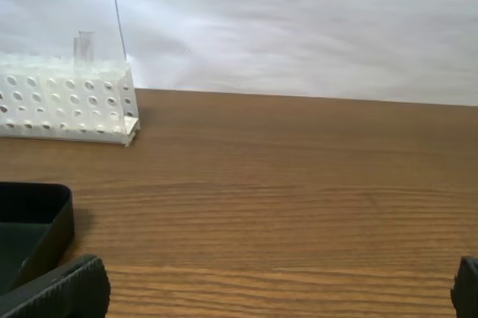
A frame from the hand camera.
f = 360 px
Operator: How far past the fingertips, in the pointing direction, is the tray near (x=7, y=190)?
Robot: ~7.6 inches
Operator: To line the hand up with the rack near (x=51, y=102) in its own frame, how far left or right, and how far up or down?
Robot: Left: 11.0 inches; down: 2.3 inches
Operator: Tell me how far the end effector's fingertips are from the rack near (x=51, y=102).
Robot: ~17.3 inches
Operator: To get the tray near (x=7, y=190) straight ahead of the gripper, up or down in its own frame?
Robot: Down
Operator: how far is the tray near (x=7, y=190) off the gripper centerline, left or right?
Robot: Left: 9.8 inches
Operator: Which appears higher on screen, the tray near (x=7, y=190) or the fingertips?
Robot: The tray near (x=7, y=190)
